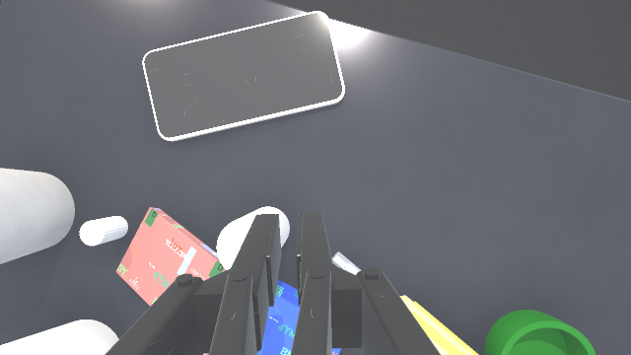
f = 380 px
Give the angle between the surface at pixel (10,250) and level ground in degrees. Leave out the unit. 86
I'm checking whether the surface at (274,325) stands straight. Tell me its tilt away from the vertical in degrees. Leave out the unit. 90
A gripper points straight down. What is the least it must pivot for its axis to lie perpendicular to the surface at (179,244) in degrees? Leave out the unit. 26
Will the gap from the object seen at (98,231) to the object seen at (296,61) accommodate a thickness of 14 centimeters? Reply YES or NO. NO
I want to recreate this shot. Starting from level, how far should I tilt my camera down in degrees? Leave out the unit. 88
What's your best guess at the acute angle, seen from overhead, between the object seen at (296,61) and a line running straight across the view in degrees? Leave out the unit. 13
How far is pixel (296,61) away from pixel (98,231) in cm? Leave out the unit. 18
